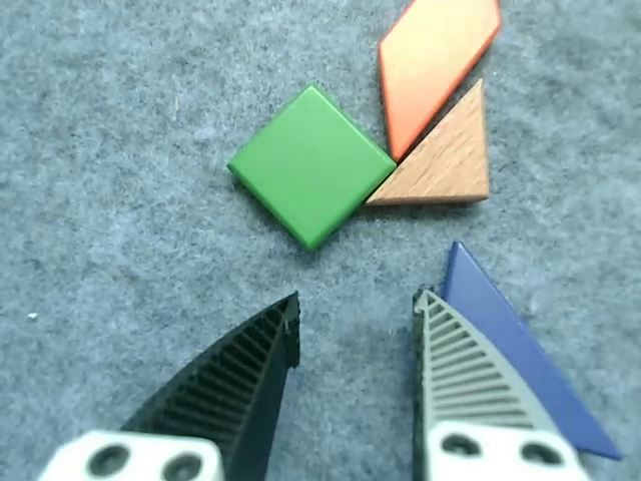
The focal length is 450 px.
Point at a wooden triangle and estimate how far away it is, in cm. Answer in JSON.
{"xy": [447, 161], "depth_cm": 12.7}
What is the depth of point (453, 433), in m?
0.074
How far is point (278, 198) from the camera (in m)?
0.127
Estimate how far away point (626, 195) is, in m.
0.133
